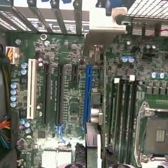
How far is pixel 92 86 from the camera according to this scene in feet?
0.937

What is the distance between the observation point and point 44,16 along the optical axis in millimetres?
203

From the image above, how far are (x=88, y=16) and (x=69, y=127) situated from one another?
16.4 cm

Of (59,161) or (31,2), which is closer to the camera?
(31,2)

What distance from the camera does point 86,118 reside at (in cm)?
27.5

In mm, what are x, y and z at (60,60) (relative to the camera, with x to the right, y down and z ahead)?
(-34, -35, 282)

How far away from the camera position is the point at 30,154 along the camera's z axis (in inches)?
11.25

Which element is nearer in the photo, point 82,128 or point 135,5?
point 135,5

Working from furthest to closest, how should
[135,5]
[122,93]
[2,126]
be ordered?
[122,93] > [2,126] > [135,5]

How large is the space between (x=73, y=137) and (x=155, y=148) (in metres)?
0.129

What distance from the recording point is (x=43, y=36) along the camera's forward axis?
0.923 ft

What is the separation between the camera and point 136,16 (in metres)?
0.243

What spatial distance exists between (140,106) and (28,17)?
0.642 feet

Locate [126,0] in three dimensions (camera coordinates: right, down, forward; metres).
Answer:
(0.038, -0.074, 0.171)

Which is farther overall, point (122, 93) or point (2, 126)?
point (122, 93)

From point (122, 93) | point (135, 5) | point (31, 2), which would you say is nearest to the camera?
point (31, 2)

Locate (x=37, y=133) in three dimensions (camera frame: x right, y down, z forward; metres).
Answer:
(-0.071, 0.075, 0.284)

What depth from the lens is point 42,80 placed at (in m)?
0.282

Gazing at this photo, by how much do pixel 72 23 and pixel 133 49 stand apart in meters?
0.103

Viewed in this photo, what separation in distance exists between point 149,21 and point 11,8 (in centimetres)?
17.2

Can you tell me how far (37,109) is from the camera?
0.280 m

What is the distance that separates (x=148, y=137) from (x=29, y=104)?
0.186 meters

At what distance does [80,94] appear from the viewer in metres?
0.284
